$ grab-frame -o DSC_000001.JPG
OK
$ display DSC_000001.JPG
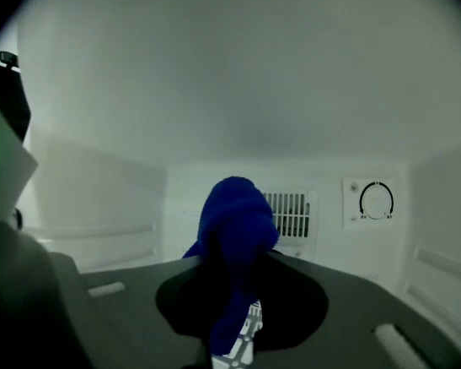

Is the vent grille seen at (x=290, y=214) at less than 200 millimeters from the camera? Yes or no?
Yes
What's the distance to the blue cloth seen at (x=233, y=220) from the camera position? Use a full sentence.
From the viewpoint of this photo, the blue cloth seen at (x=233, y=220) is 77 millimeters away.
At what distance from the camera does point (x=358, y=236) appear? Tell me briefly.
The scene depth at point (x=358, y=236) is 87 millimeters.
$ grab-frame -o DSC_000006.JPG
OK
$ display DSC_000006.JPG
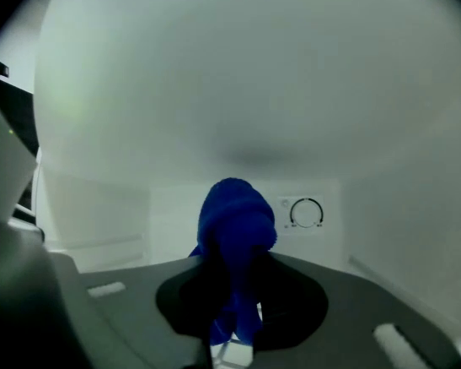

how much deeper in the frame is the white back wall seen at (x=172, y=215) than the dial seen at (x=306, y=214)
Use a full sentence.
Behind the dial seen at (x=306, y=214), at a greater camera distance, sits the white back wall seen at (x=172, y=215), by 87 millimeters.
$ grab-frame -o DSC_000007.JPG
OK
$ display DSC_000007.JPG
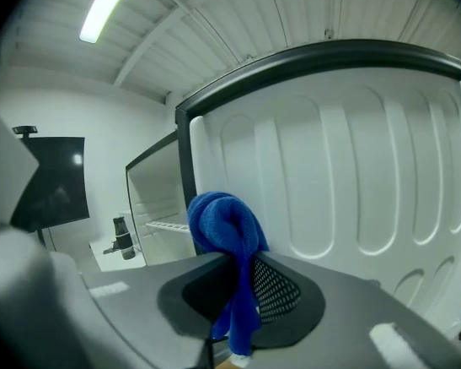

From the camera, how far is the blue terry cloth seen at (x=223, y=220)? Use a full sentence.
The camera sees the blue terry cloth seen at (x=223, y=220) at a depth of 98 millimeters.
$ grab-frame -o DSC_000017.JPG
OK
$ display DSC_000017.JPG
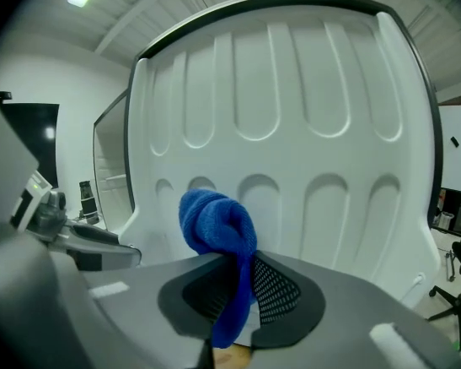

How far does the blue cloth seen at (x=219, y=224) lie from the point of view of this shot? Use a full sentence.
In camera coordinates, the blue cloth seen at (x=219, y=224) has a depth of 96 millimeters.
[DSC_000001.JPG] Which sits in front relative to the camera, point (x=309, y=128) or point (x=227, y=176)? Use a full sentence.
Between point (x=227, y=176) and point (x=309, y=128), the nearer to the camera turns out to be point (x=309, y=128).
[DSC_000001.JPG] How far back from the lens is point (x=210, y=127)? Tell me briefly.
The distance between the lens and point (x=210, y=127) is 99 millimeters.
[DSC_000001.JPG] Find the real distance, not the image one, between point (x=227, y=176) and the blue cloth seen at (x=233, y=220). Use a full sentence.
A string stretched from point (x=227, y=176) to the blue cloth seen at (x=233, y=220) would measure 91 millimeters.
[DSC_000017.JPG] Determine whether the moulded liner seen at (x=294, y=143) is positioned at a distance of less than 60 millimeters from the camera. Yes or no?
No
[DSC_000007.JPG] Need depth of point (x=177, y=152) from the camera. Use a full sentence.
From where the picture was taken, point (x=177, y=152) is about 294 millimeters away.
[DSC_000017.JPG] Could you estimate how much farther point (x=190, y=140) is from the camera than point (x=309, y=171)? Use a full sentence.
Along the optical axis, point (x=190, y=140) is offset behind point (x=309, y=171) by 39 millimeters.
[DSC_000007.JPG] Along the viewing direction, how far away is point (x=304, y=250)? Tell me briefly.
The depth of point (x=304, y=250) is 97 millimeters.
